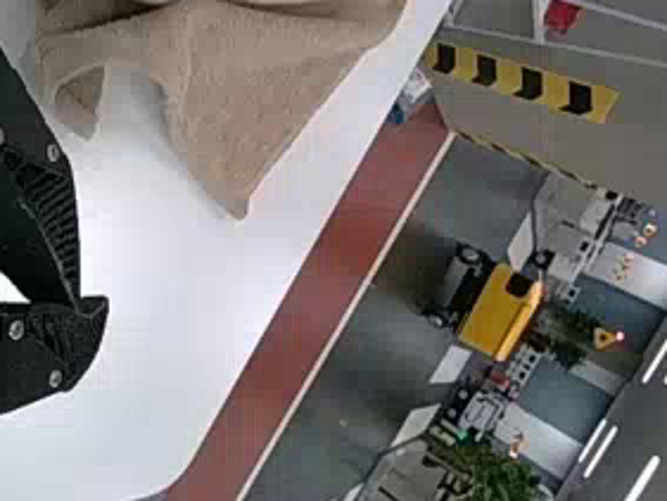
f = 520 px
1. Q: distance between the spot at (335,390) and the spot at (518,219), in meters? Number only.
3.54
2. Which sits in front relative to the camera, the spot at (388,77) or the spot at (592,309)?
spot at (388,77)
3. Could you tell me how far apart the spot at (407,131) and the spot at (464,464) really are, in meters? Number only.
7.23
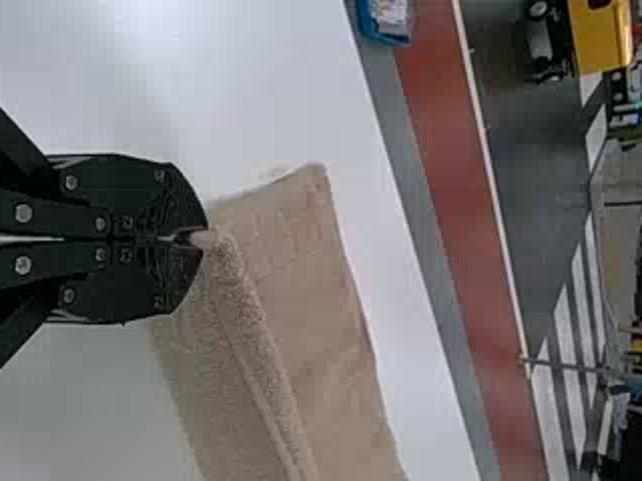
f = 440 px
4. Q: distance between the spot at (500,369) and the spot at (358,415), in meters? Number only.
3.00
5. Which sits in front relative to the camera, the spot at (500,369) or the spot at (436,177)?
spot at (436,177)
6. Could you tell me how far apart the spot at (562,121) and the spot at (340,235) really are, in meters? Number only.
5.25
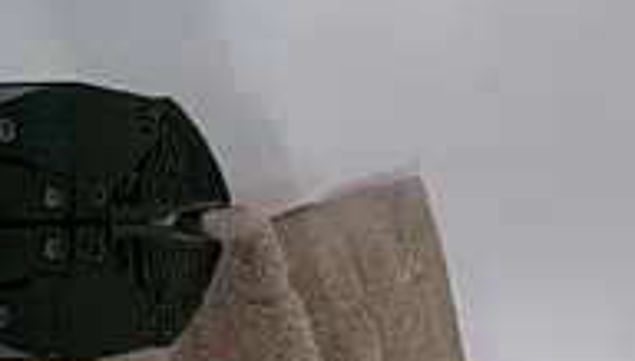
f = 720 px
7. Q: distance between the spot at (395,293) and the spot at (494,220), in meters? Number only.
0.06
8. Which sits in front relative to the camera, the spot at (395,293) or the spot at (246,259)?
spot at (246,259)
9. Could you tell me how far apart the spot at (246,259) and the spot at (226,352) really are, in meters? Number only.
0.03
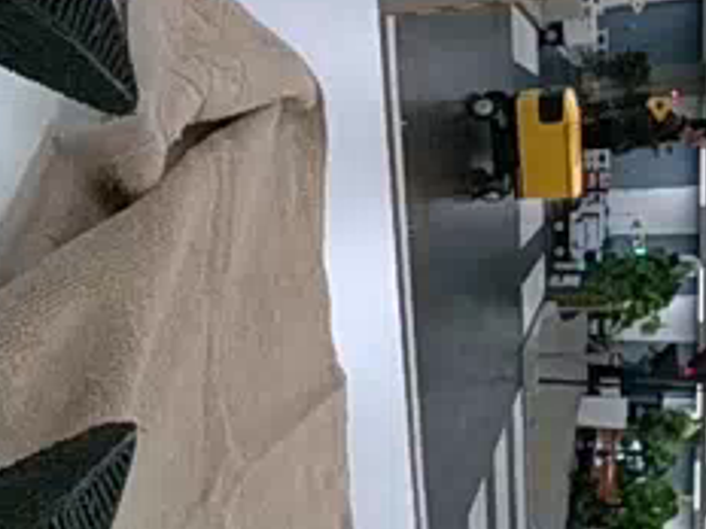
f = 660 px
10. Q: distance between the spot at (652,290) and the spot at (101,311), in meters? Number only.
9.66
11. Which sits in front relative to the camera, the spot at (613,454) or the spot at (543,53)?
spot at (543,53)
12. Could you tell me how far apart the spot at (543,53) and the spot at (661,302) really are, in meters? Number only.
3.74
